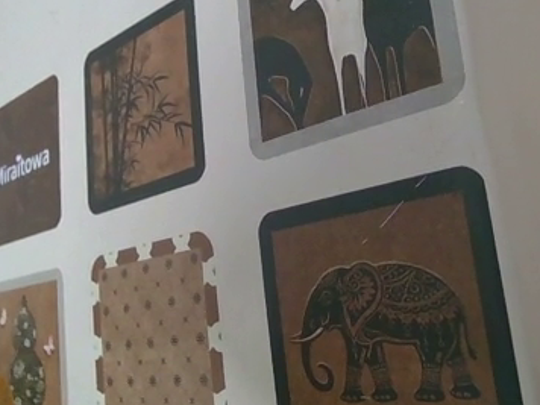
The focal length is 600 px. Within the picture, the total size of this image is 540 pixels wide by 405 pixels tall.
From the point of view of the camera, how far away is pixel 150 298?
0.12 m

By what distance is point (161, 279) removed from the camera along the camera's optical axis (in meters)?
0.12

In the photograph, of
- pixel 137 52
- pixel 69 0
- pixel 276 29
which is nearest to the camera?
pixel 276 29

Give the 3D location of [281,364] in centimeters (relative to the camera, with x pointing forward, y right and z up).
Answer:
(10.0, 0.2, -2.7)

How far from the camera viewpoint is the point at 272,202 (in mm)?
104

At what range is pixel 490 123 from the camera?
0.08 meters

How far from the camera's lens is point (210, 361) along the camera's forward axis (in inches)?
4.35

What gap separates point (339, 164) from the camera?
0.315 feet

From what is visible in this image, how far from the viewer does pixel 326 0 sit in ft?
0.33

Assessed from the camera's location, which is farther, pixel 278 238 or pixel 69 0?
pixel 69 0

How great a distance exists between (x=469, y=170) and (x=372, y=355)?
0.03 m

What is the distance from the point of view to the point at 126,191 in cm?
13.0

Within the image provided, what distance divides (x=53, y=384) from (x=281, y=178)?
0.264 feet

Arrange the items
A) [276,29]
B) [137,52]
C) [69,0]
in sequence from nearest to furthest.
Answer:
1. [276,29]
2. [137,52]
3. [69,0]

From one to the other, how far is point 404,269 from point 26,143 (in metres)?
0.11

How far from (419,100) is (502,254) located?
0.084ft

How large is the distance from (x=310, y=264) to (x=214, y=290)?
2.2cm

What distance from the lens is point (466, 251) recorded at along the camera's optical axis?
0.08 metres

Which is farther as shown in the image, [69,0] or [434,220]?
[69,0]

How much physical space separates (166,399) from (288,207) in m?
0.05

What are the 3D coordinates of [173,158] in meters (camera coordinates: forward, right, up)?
(0.121, -0.019, 0.009)

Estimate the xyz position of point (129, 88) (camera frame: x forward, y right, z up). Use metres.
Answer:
(0.132, -0.031, 0.025)

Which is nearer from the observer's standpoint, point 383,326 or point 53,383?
point 383,326
